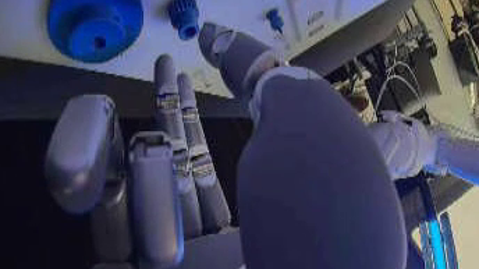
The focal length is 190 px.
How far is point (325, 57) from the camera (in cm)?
41.5
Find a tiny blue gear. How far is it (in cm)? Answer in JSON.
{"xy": [184, 11], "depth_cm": 11.7}
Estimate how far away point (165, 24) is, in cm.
13.6
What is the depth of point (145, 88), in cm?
21.5
